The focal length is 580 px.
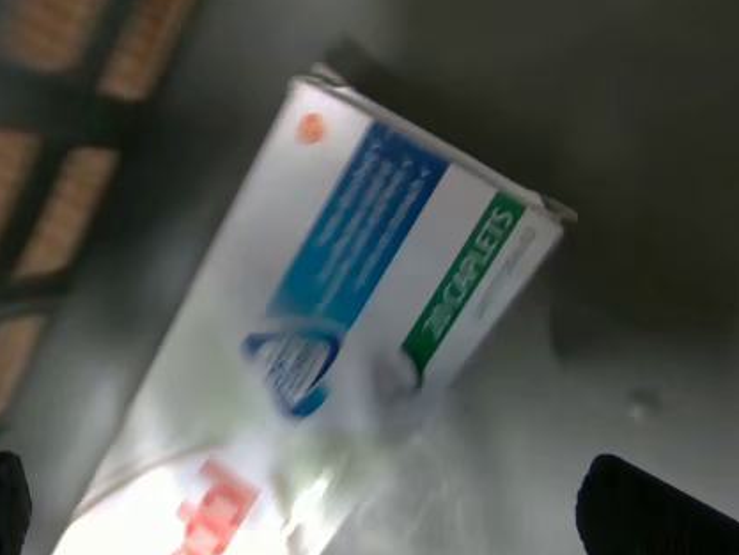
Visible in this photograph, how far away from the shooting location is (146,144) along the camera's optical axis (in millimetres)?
117

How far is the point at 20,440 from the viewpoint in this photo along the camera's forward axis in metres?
0.12

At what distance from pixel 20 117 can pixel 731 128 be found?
12.3 cm

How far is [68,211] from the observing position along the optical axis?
0.10 metres

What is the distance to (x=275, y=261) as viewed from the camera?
9.8 cm

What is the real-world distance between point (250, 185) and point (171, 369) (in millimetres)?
37

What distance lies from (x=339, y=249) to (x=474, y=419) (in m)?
0.05

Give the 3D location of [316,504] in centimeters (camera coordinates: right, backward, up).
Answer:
(-1.0, -10.1, -4.0)

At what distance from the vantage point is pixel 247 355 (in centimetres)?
9.9

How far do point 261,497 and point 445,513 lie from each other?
48mm

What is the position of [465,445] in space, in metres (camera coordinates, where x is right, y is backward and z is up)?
(0.020, -0.128, -0.037)

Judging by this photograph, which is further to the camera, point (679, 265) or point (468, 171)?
point (679, 265)

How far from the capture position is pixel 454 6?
115 millimetres

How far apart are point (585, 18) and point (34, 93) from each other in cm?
9.8

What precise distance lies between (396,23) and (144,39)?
49 millimetres

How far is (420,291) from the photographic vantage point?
0.314ft

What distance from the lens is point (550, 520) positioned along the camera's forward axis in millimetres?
130

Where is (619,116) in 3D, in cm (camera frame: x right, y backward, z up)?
(4.7, -11.7, 3.1)

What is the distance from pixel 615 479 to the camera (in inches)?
3.53

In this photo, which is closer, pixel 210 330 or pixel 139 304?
pixel 210 330

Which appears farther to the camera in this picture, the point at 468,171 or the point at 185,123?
the point at 185,123
